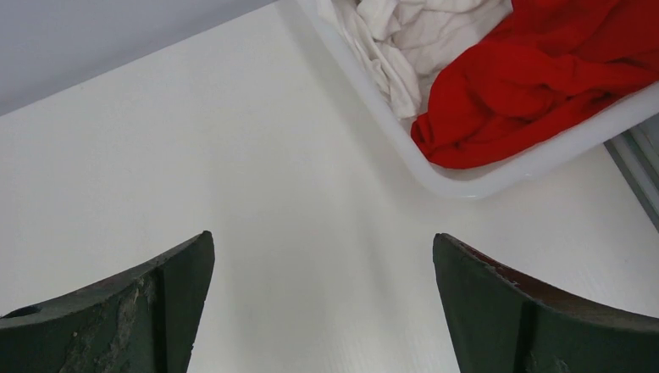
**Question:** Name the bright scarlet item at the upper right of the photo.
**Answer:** Crumpled red cloth

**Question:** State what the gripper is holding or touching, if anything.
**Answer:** The gripper is open and isn't holding anything.

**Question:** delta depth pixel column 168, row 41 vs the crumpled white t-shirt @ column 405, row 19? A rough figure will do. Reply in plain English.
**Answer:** Pixel column 168, row 41 sits 0.13 m further back.

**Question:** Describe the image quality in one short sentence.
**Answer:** The image is evenly lit but slightly soft and low in resolution.

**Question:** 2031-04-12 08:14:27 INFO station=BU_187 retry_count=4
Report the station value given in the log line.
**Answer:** The station is BU_187.

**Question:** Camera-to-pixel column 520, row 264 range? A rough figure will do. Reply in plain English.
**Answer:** It's roughly 0.32 m from the lens.

